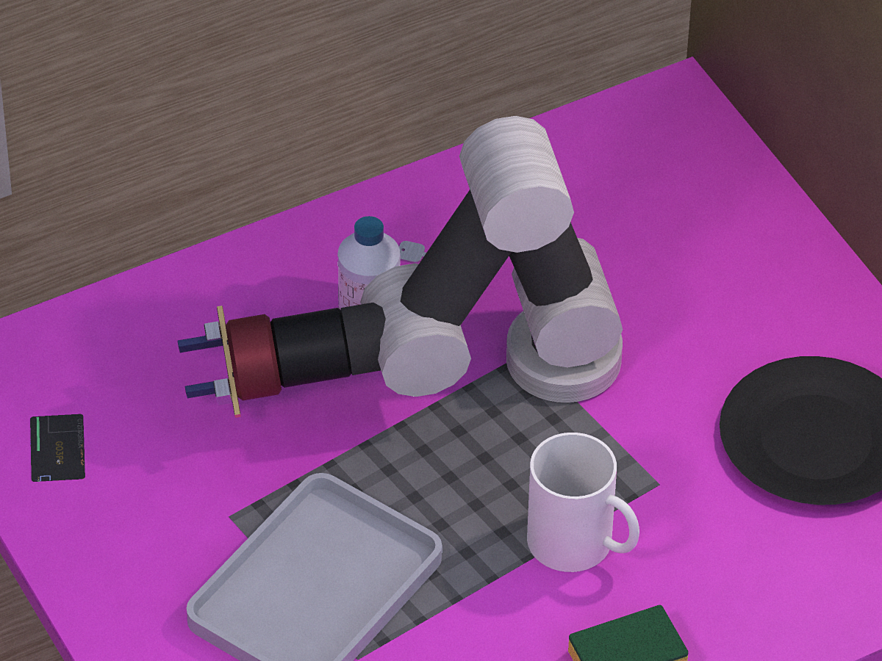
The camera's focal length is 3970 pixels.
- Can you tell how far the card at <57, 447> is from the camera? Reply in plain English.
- Around 4.02 m.
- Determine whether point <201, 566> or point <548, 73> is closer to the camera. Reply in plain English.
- Point <201, 566> sits closer.
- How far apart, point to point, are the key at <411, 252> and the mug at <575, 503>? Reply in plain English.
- Approximately 0.47 m.
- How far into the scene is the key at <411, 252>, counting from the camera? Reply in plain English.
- I'd estimate 4.21 m.
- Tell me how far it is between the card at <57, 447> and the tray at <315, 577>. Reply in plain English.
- 0.31 m
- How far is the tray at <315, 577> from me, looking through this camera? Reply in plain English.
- 3.91 m or so.
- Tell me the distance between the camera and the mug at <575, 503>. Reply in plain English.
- Somewhere near 3.85 m.
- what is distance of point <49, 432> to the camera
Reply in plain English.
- Approximately 4.04 m.
